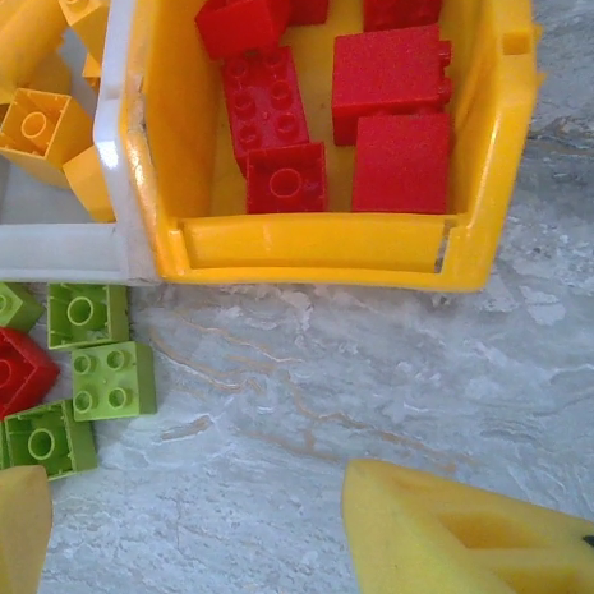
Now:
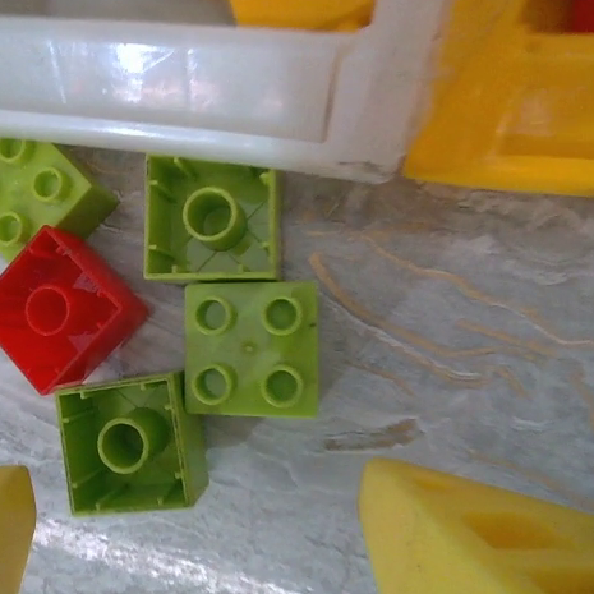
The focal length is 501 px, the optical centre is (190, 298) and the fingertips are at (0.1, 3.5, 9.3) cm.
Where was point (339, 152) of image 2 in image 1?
[127, 275]
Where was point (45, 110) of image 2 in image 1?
out of view
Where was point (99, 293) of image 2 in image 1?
[25, 360]
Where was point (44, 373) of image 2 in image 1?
out of view
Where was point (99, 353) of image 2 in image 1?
[27, 394]
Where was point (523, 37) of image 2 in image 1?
[174, 222]
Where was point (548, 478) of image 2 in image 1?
[278, 439]
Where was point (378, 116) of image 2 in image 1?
[135, 258]
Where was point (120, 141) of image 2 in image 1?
[32, 278]
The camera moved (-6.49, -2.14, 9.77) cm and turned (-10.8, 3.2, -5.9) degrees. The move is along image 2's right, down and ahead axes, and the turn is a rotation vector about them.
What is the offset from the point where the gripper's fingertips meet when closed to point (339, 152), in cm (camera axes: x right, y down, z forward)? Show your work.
Same point in image 1: (127, 275)
Lens distortion: small
Corrected for the turn = (127, 275) rotated by (10.8, -3.2, 5.9) degrees = (104, 170)
Disparity in x = 104 − 339 = -235 px
Pixels from centre = 104 − 190 = -86 px
Depth = (focal length × move right − pixels from centre × move ahead) ÷ disparity = (501 × (-6.49) − (-86) × 9.77) ÷ (-235) = (-3251.49 − (-840.22)) ÷ (-235) = -2411.27 ÷ (-235) = 10.3 cm
Right of the camera = (x − centre x) × depth ÷ focal length = (339 − 190) × 10.3 ÷ 501 = 3.1 cm
Down from the camera = (y − centre y) × depth ÷ focal length = (152 − 298) × 10.3 ÷ 501 = -3.0 cm
From the fingertips = (right, down, depth) − fingertips = (3.1, -3.0, 10.3) − (0.1, 3.5, 9.3) = (3.0, -6.5, 1.0) cm
Between the fingers? no
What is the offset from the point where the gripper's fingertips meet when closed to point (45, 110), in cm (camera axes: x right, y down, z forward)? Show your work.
Same point in image 1: out of view, so can't triangulate
Depth by eye ≈ 11.9 cm
Right of the camera = (x − centre x) × depth ÷ focal length = (45 − 190) × 11.9 ÷ 501 = -3.4 cm
Down from the camera = (y − centre y) × depth ÷ focal length = (110 − 298) × 11.9 ÷ 501 = -4.5 cm
From the fingertips = (right, down, depth) − fingertips = (-3.4, -4.5, 11.9) − (0.1, 3.5, 9.3) = (-3.5, -8.0, 2.6) cm
Between the fingers? no
